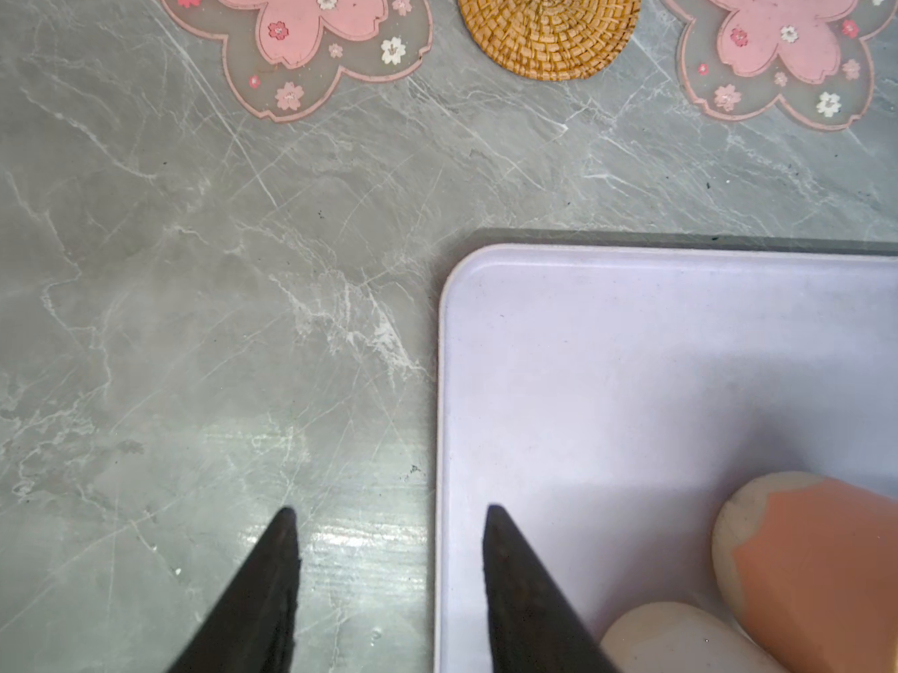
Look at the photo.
Query: Would taping a card over the right half of the image leave the orange mug mostly uncovered?
Result: no
Query: Suppose two copies of the orange mug slid sideways at the same speed in opposite directions. Which way, right or left, is the one that exits the photo last going?
Result: left
